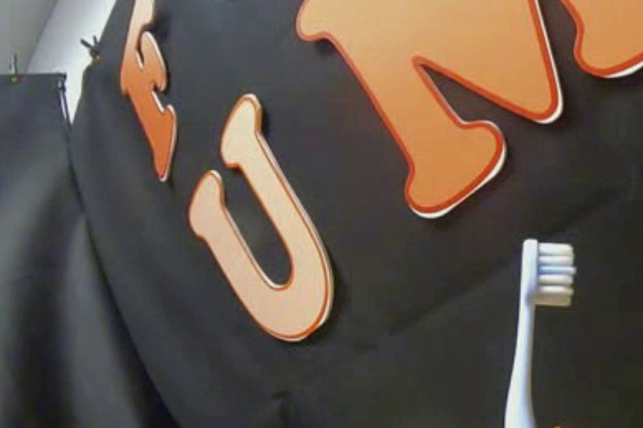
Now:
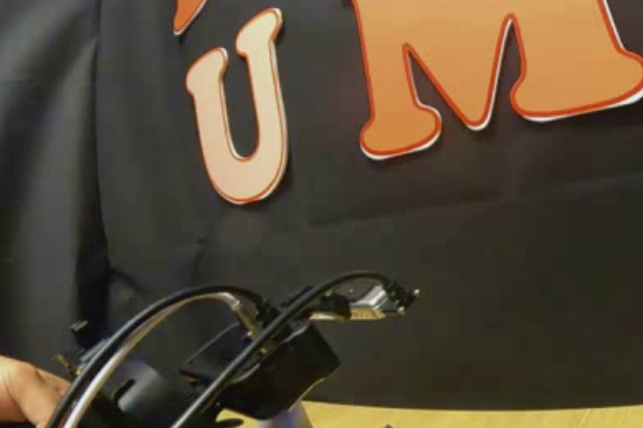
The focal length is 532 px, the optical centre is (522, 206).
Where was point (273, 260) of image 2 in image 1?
[366, 389]
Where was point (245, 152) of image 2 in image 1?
[281, 278]
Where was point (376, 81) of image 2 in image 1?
[397, 121]
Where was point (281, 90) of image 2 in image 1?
[290, 184]
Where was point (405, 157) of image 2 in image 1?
[475, 198]
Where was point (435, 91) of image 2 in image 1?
[476, 98]
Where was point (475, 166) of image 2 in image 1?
[570, 169]
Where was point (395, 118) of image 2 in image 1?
[441, 153]
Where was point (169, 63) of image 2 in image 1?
[167, 214]
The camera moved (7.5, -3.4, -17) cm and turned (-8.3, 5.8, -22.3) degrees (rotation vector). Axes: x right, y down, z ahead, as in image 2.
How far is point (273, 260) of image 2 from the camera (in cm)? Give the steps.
Match in image 1: (366, 389)
Lens distortion: too large to triangulate
Depth by eye ≈ 76.0 cm
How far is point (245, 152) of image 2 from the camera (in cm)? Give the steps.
Match in image 1: (281, 278)
Lens distortion: too large to triangulate
Depth by eye ≈ 77.1 cm
